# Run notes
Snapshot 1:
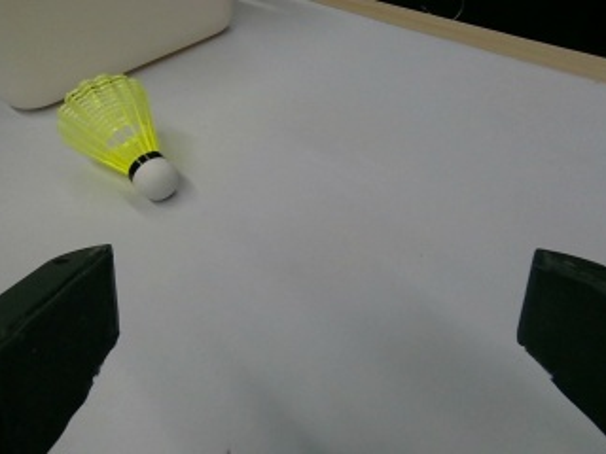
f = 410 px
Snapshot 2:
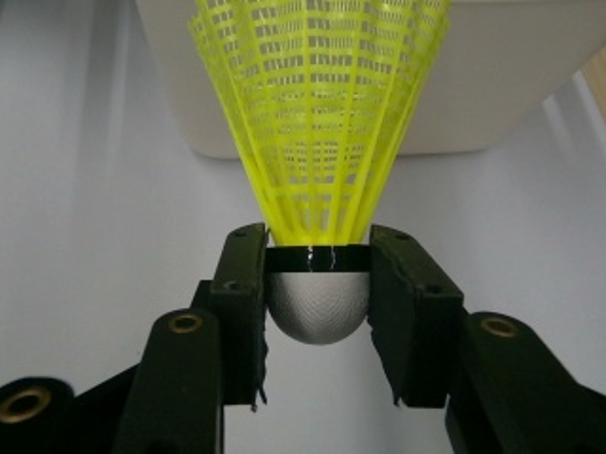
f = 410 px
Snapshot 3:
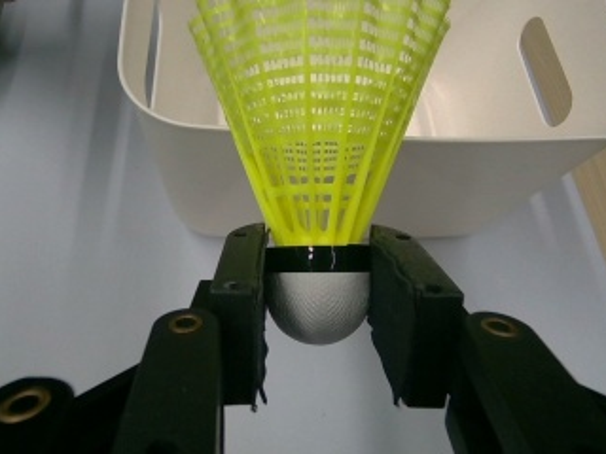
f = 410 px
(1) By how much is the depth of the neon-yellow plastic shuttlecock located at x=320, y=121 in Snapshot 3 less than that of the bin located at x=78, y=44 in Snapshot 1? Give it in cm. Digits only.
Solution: 25.1
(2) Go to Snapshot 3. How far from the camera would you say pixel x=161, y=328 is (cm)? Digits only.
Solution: 6.6
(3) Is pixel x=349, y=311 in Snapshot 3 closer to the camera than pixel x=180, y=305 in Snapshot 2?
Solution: yes
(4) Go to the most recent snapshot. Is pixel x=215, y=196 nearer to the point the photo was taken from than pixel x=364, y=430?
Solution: yes
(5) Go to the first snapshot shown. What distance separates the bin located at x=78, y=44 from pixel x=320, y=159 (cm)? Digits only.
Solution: 22.9
